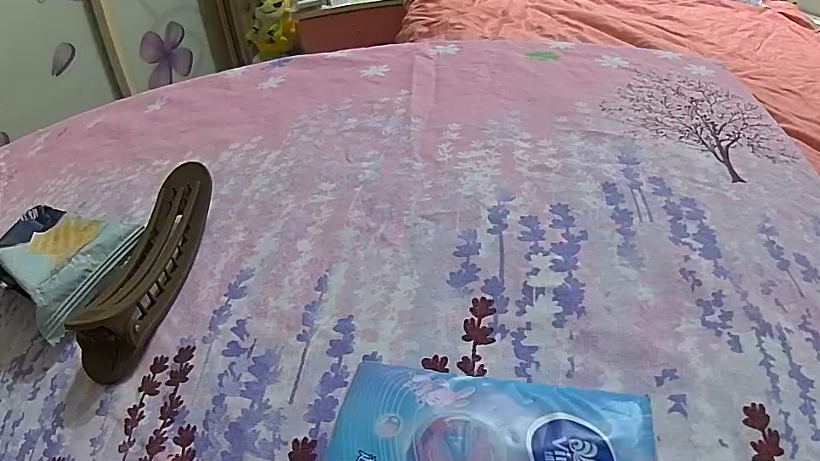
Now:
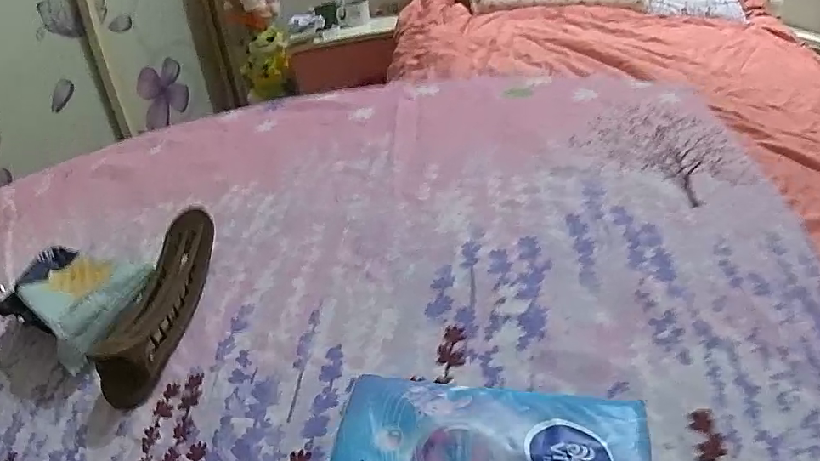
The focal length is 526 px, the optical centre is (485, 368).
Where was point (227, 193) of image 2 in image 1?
[227, 150]
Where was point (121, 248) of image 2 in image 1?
[112, 207]
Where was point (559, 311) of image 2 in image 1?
[598, 286]
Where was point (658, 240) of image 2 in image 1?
[700, 214]
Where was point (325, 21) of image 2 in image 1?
out of view
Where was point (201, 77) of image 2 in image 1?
[206, 43]
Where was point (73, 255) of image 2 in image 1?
[59, 215]
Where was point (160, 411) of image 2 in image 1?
[145, 387]
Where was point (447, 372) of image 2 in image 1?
[474, 351]
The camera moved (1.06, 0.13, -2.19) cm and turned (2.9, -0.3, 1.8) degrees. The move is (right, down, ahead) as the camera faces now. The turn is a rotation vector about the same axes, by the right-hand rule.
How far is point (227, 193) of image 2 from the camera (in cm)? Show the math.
Match in image 1: (227, 150)
Lens distortion: too large to triangulate
Estimated depth ≈ 27.6 cm
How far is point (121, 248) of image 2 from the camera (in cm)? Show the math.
Match in image 1: (112, 207)
Lens distortion: too large to triangulate
Estimated depth ≈ 25.1 cm
